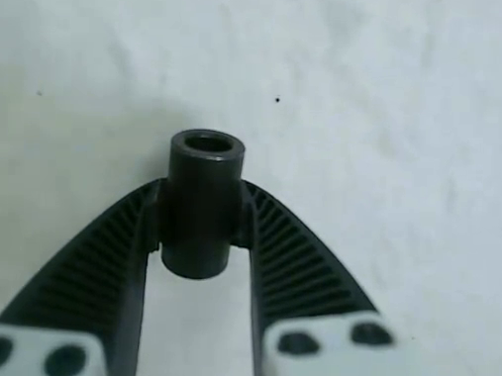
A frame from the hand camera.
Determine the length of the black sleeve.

It measures roughly 0.041 m.

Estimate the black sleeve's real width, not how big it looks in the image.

Around 0.022 m, I'd say.

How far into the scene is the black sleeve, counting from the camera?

The camera is 0.110 m from the black sleeve.

